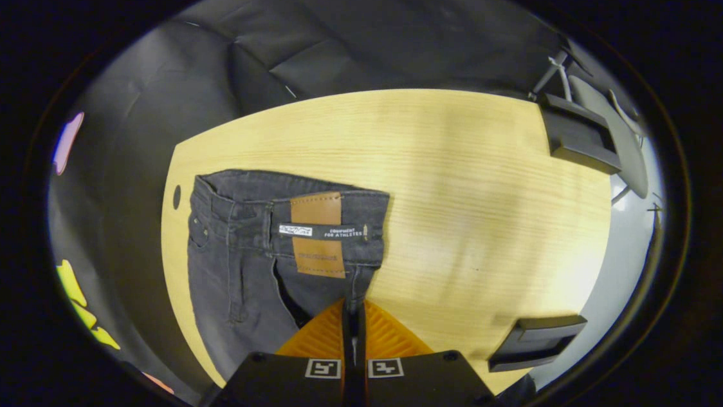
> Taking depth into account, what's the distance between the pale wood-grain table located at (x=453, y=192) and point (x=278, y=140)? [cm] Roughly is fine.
Around 16 cm
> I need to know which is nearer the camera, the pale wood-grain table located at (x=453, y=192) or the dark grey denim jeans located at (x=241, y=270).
The pale wood-grain table
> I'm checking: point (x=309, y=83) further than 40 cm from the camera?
Yes
